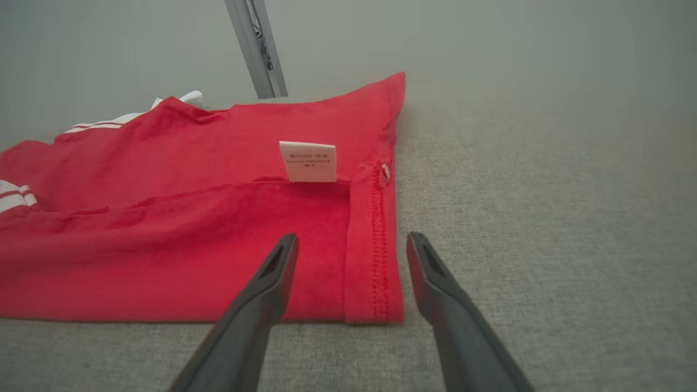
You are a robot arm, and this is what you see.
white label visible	true
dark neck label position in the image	not found
